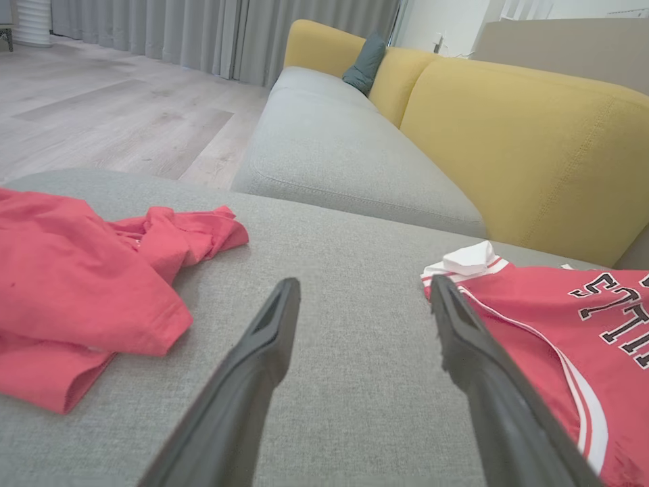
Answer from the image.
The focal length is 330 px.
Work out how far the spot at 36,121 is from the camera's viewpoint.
It's roughly 1.448 m from the lens.

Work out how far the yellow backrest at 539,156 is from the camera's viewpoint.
It's roughly 0.660 m from the lens.

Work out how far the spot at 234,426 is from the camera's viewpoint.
It's roughly 0.061 m from the lens.

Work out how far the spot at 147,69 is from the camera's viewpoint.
It's roughly 2.827 m from the lens.

